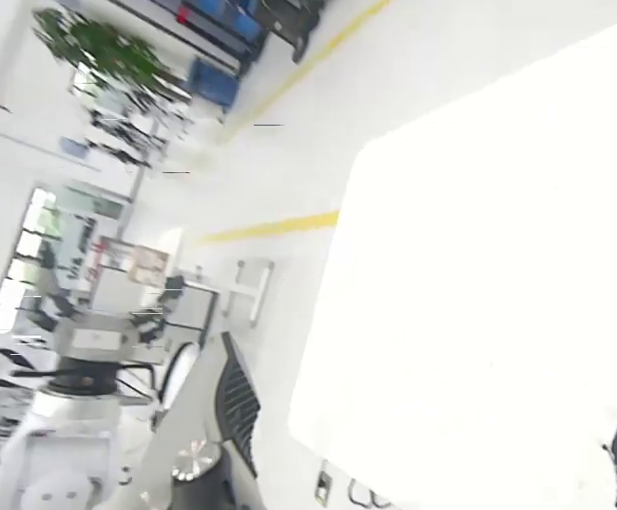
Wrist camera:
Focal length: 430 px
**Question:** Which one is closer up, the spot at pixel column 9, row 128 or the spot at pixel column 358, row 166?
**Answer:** The spot at pixel column 358, row 166

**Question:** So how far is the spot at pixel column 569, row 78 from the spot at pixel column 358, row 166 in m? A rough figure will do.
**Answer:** 0.5 m

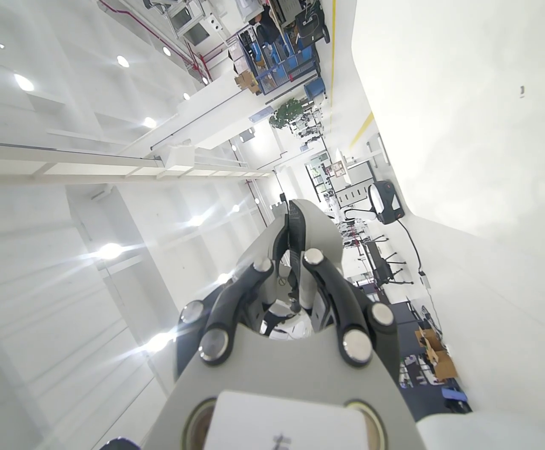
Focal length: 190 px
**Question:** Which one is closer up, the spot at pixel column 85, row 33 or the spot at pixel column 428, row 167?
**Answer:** The spot at pixel column 428, row 167

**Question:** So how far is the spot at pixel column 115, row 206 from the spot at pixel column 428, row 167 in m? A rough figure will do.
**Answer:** 5.7 m

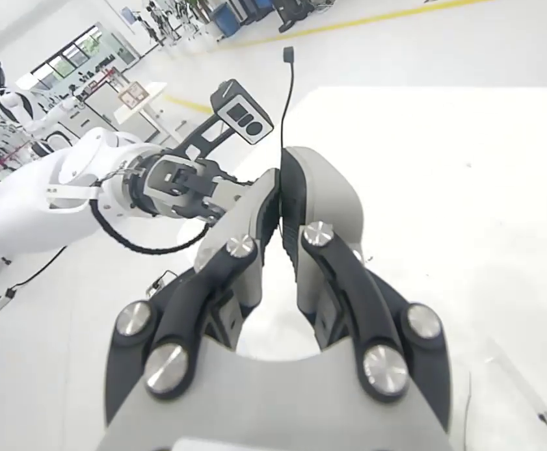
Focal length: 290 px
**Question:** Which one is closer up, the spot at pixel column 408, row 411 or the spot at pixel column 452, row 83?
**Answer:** The spot at pixel column 408, row 411

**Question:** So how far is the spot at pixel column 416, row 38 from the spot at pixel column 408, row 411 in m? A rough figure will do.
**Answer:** 2.5 m

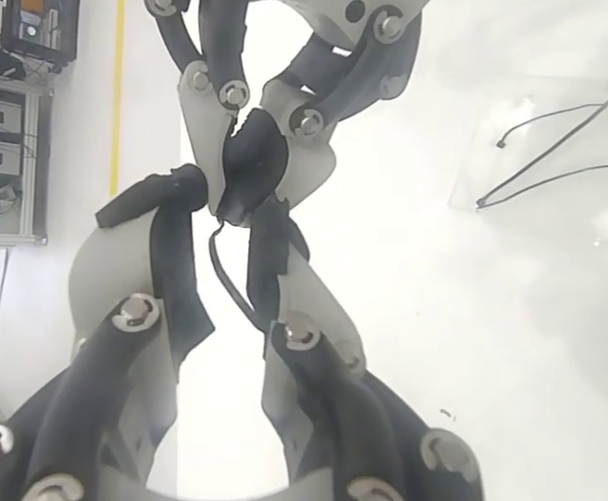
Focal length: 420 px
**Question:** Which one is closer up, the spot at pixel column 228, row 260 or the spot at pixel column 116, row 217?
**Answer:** The spot at pixel column 116, row 217

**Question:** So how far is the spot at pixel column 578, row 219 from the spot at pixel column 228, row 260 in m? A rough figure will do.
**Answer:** 0.3 m

